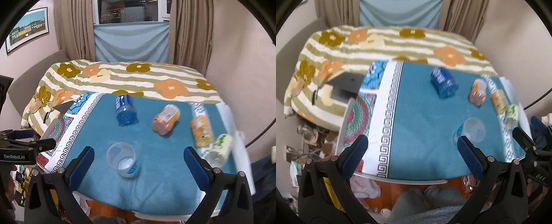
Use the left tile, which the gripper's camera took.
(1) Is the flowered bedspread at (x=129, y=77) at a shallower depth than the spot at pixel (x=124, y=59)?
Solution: yes
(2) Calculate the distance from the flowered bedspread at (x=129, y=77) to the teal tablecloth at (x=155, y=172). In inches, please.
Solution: 33.9 inches
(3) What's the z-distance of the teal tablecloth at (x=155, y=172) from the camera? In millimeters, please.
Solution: 238 millimeters
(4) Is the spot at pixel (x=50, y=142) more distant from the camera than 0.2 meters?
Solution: no
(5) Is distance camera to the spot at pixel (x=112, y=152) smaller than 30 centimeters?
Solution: yes
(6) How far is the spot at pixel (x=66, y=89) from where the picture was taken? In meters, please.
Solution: 0.868 meters
